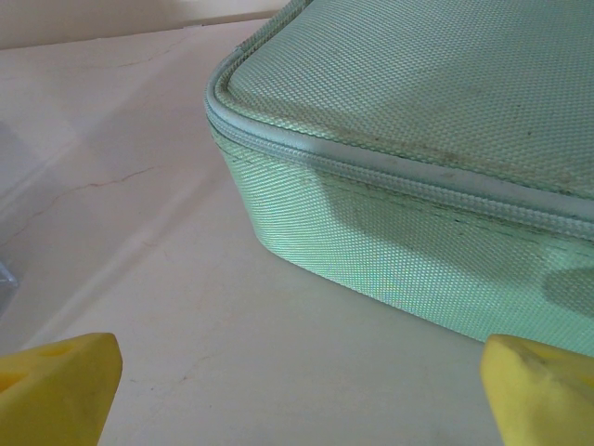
<question>Compute the depth of the point at x=467, y=87 in camera coordinates. Measure in cm. Digits only.</question>
<answer>11.4</answer>
<question>Taking the point at x=484, y=176 as the reference, how far behind it is the point at x=450, y=332 in depth in cm? Digits only.</question>
<answer>6.0</answer>
<question>how much deeper in the frame is the point at x=243, y=19 than the point at x=52, y=345
Measure in cm. Digits only.</question>
<answer>31.5</answer>
